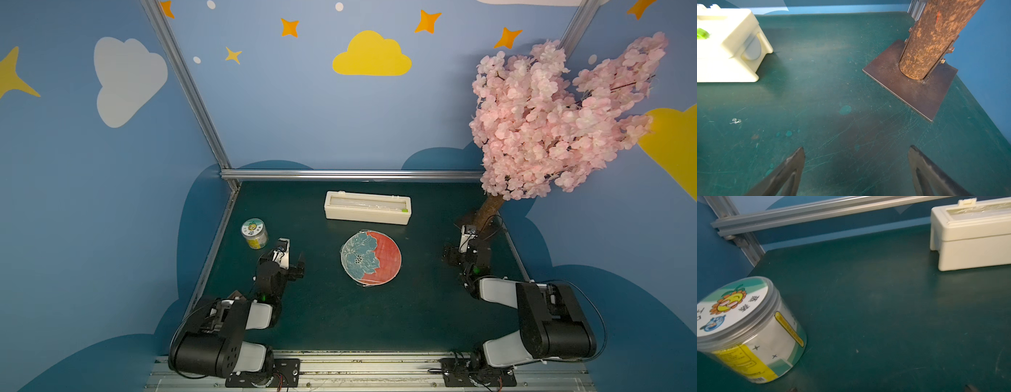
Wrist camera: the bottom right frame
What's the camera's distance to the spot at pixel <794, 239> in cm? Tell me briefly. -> Depth: 46.5 centimeters.
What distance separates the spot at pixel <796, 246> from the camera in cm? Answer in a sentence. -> It's about 44.9 centimeters away.
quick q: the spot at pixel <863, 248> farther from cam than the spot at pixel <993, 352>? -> Yes.
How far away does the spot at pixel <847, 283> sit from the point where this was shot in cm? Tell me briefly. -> Roughly 29.9 centimeters.
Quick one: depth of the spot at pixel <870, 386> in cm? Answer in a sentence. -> It's roughly 17.2 centimeters from the lens.
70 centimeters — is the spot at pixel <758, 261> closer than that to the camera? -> Yes.
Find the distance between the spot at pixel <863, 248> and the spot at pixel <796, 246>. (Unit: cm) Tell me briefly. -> Estimated: 18.9 centimeters.
